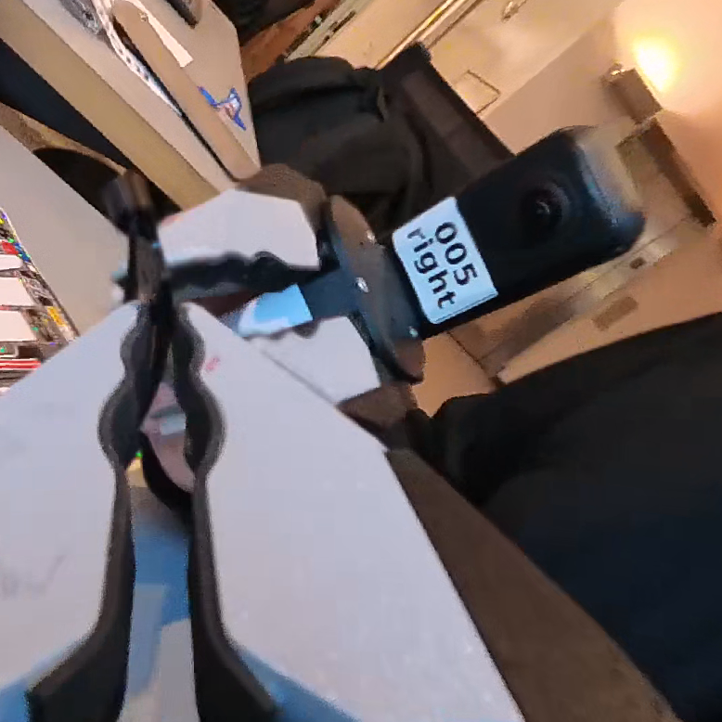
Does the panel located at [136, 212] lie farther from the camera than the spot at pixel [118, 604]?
Yes

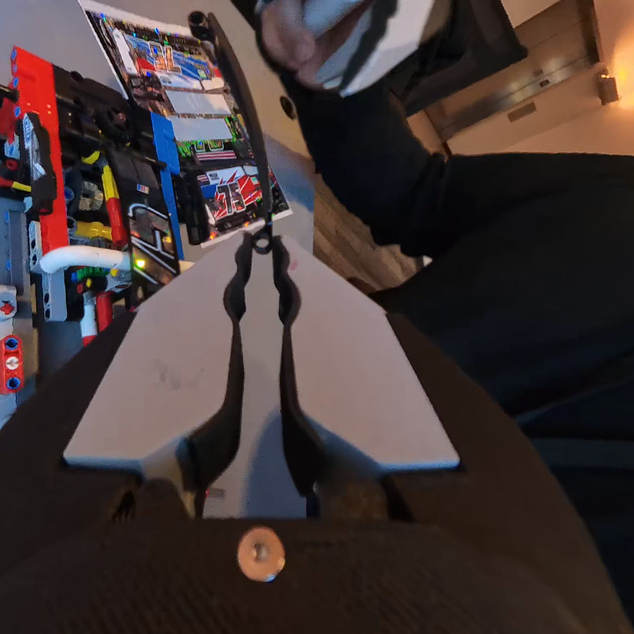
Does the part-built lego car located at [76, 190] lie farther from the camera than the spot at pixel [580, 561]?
Yes

